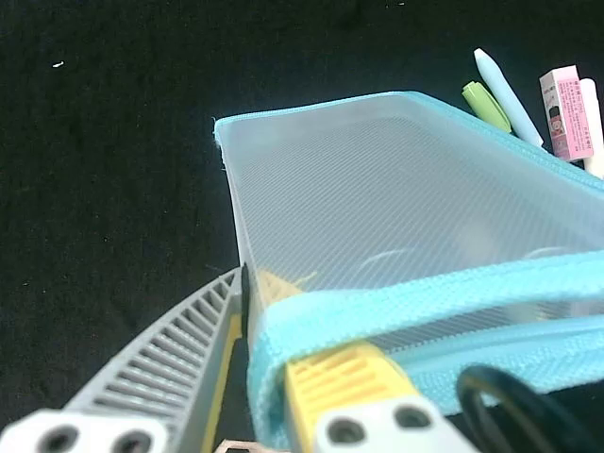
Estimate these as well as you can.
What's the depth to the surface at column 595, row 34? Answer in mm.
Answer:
The depth is 283 millimetres.
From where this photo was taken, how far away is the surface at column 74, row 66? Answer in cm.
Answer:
The surface at column 74, row 66 sits about 28.2 centimetres away.
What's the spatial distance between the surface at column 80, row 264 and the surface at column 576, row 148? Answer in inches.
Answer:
Straight line: 13.1 inches.
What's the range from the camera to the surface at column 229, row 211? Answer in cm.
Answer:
28.1 centimetres from the camera.
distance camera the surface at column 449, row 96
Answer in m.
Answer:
Maybe 0.283 metres.
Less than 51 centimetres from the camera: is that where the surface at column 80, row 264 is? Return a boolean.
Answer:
True
